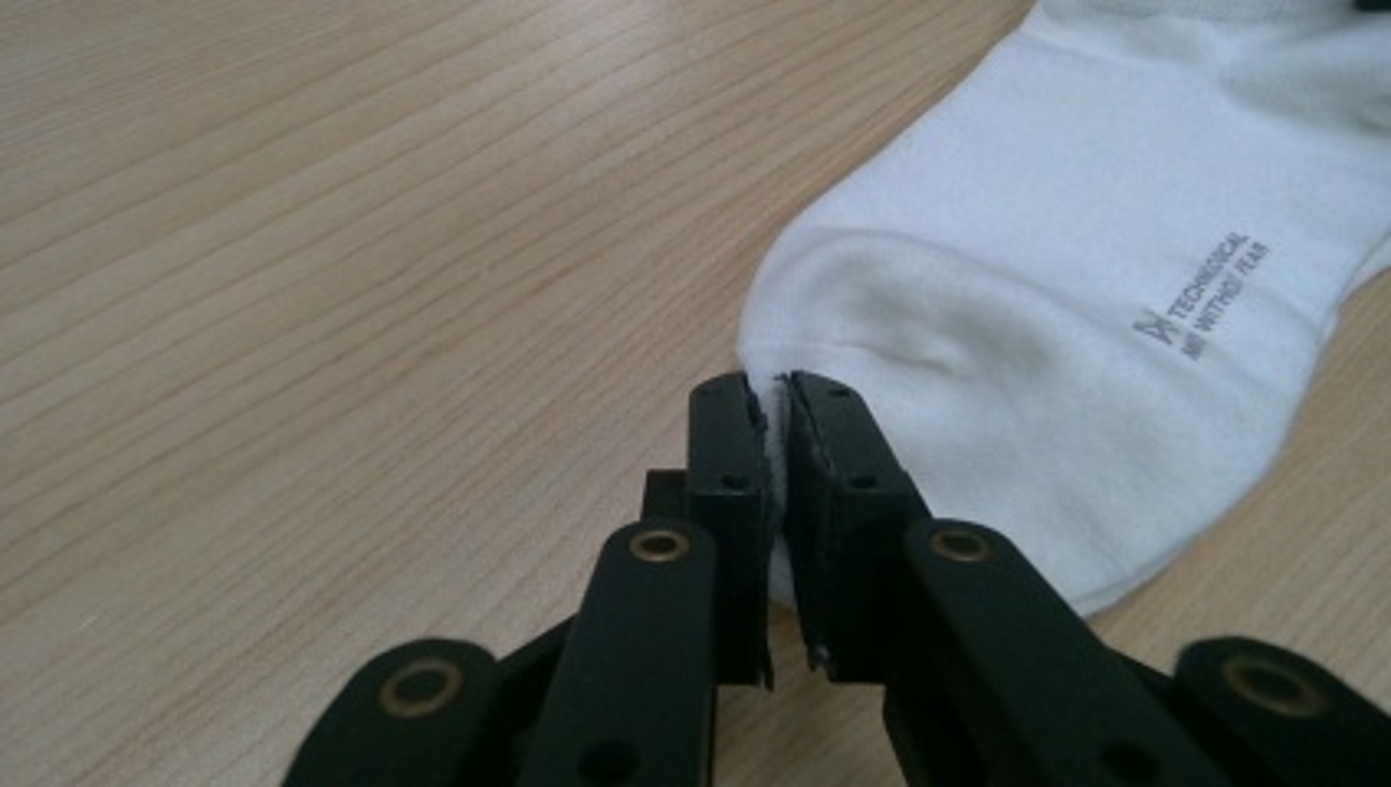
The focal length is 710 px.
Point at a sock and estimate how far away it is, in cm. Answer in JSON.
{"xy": [1074, 270], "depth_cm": 11.8}
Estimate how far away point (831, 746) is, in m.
0.10
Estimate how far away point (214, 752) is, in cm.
9.8
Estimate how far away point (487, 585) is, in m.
0.11
